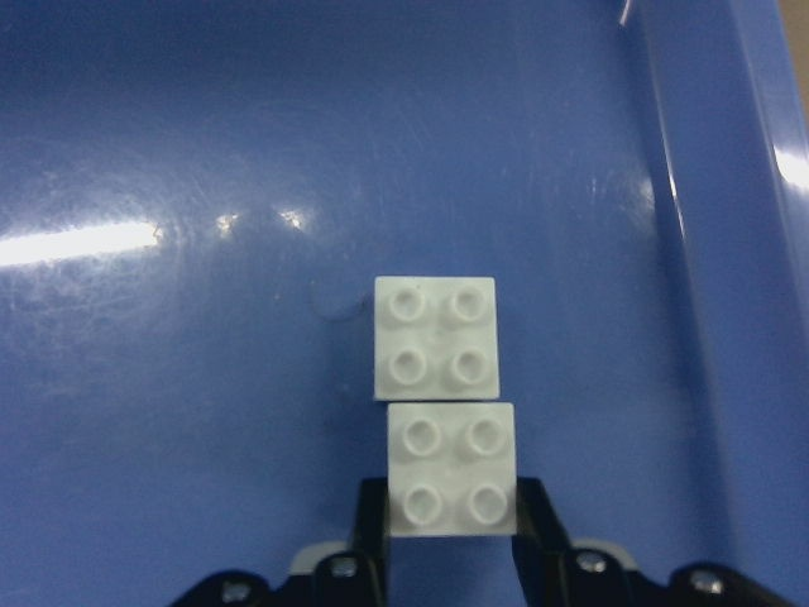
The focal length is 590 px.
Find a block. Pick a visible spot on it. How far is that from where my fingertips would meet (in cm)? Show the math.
Where the fingertips would meet: at (450, 515), depth ≈ 16.0 cm
Block: at (450, 449), depth ≈ 14.6 cm
Forward = object depth - fingertip depth = 14.6 - 16.0 = -1.4 cm
Right of the fingertips ≈ -0.1 cm
Down from the fingertips ≈ -2.2 cm
Distance = √(forward² + right² + down²) = √((-1.4)² + (-0.1)² + (-2.2)²) = 2.6 cm
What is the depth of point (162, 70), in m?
0.180
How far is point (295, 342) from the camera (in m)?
0.167
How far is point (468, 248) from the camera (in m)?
0.176
